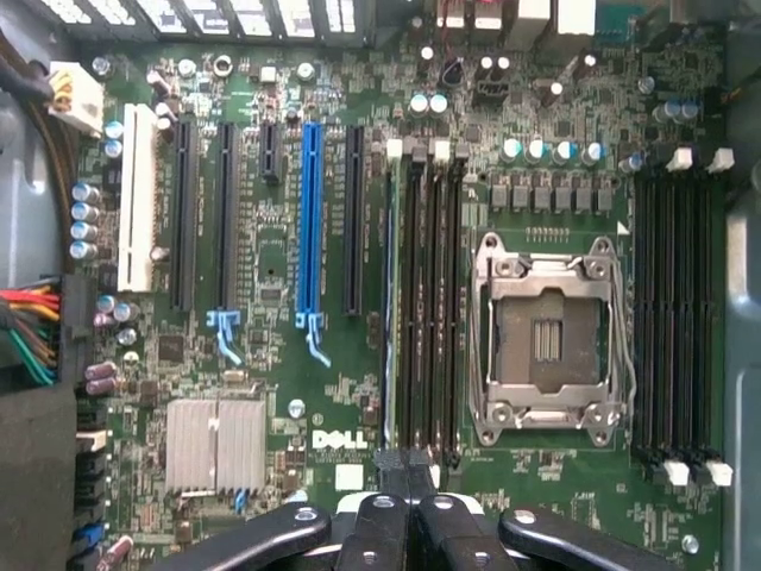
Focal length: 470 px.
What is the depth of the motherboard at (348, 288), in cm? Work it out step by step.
Real span ≈ 30.8 cm
Edge pixels: (99, 288), (722, 288)
Span in the image = 722 - 99 = 623 px
Distance from the camera = focal length × real span / span in the image = 470 × 30.8 / 623 = 23.2 cm
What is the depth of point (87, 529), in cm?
21.8
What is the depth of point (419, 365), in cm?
22.6
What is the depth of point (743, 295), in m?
0.227
